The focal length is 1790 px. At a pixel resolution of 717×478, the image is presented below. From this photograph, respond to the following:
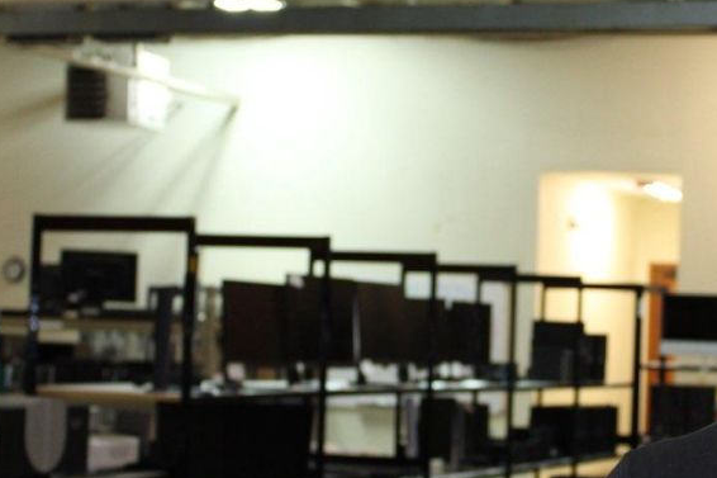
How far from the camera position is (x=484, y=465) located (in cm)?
796

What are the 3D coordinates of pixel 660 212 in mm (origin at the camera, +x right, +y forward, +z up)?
(2622, 15393, 234)

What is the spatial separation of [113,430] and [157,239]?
15.8 feet

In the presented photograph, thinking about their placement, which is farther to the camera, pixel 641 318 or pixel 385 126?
pixel 385 126

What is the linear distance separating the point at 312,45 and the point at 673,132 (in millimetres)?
2629

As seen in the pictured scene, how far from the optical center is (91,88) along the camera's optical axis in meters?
12.6

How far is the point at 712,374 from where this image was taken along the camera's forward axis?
455 inches

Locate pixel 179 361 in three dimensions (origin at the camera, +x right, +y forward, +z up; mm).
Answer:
(-806, 8156, -556)

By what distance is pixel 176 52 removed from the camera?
42.2ft

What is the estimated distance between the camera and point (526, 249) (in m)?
11.8

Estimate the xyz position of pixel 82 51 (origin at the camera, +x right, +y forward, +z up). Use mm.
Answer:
(-1699, 11305, 1159)

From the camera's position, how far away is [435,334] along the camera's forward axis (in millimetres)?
7441

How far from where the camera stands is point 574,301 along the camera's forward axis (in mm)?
12906

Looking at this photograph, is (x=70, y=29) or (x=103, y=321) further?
(x=70, y=29)

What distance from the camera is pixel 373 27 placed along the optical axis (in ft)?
35.2

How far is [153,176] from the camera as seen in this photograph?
41.9ft

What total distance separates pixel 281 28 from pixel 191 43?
189 cm

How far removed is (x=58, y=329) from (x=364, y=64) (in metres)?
3.49

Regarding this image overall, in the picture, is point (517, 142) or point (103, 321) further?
point (517, 142)

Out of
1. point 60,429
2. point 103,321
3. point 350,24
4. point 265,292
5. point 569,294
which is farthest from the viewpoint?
point 569,294

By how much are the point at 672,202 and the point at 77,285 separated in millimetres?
7908

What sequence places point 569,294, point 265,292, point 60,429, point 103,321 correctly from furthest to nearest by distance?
point 569,294 → point 103,321 → point 265,292 → point 60,429

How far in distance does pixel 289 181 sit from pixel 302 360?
19.0 ft
